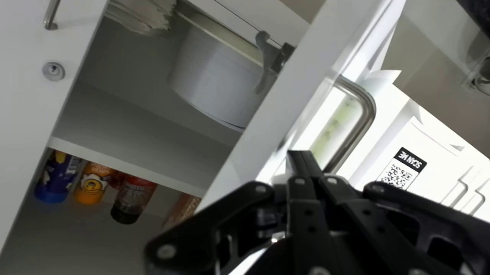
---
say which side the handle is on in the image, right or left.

Left.

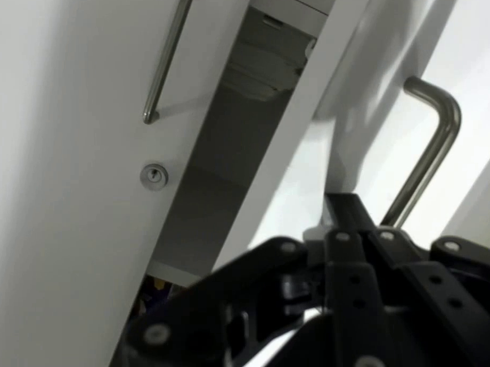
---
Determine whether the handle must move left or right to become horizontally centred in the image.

Left.

